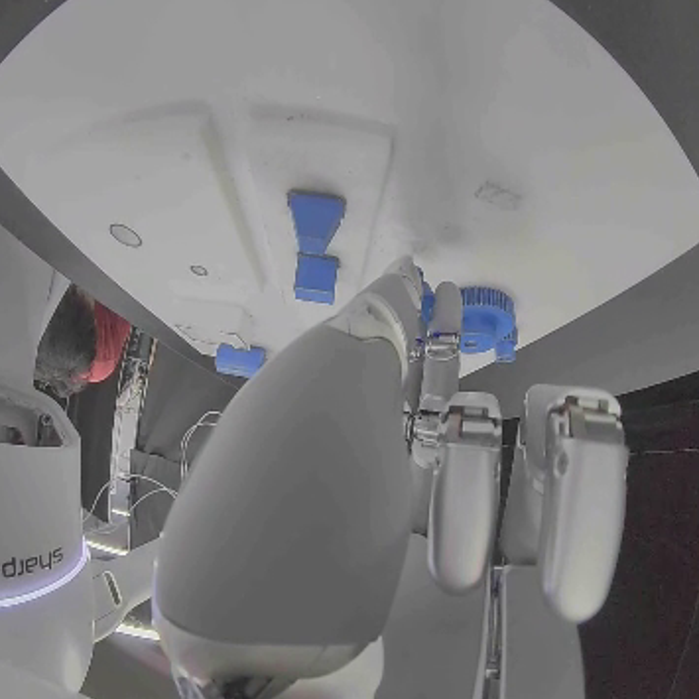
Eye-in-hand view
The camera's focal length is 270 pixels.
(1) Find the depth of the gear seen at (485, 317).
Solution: 149 mm.
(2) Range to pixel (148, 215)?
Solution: 108 mm.
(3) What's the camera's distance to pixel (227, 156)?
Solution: 85 mm.
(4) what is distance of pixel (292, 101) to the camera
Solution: 68 mm.
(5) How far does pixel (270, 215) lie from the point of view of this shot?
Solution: 110 mm.
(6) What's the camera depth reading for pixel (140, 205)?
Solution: 101 mm.
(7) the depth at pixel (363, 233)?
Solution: 118 mm.
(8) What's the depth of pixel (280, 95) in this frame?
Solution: 66 mm.
